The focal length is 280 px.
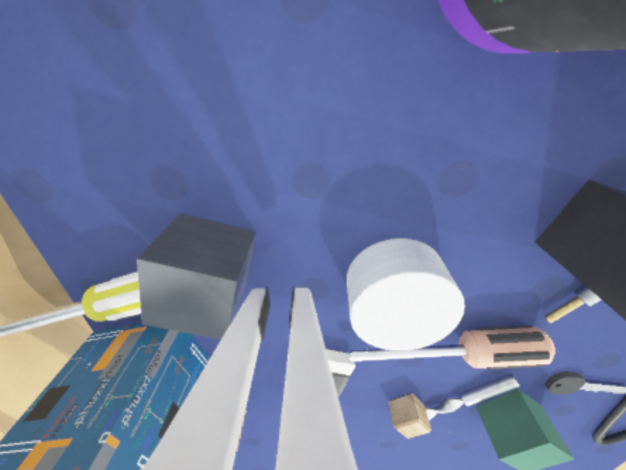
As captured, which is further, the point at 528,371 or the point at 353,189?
the point at 528,371

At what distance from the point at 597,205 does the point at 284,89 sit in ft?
0.391

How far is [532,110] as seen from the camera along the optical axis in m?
0.094

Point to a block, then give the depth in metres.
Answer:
[195, 275], 0.095 metres

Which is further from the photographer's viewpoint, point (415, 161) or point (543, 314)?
point (543, 314)

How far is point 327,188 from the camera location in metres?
0.112

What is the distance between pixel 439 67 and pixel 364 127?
29 mm

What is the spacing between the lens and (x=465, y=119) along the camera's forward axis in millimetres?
96

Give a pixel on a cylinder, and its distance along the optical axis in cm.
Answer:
(402, 295), 10.9 cm

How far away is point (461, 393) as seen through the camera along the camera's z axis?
0.183 meters

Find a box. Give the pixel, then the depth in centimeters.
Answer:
(92,424), 11.0 centimeters

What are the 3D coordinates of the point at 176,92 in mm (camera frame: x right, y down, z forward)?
(-46, -48, 95)

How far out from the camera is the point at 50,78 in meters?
0.094

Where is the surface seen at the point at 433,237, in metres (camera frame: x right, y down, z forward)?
(0.053, 0.001, 0.122)

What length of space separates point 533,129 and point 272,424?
24.4 cm

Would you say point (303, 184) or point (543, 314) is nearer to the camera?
point (303, 184)

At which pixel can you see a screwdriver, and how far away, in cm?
(482, 349), 13.7 cm

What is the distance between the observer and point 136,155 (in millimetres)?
107

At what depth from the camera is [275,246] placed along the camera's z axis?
12.7 cm

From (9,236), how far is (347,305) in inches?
6.44

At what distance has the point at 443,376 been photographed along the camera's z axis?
17.6cm
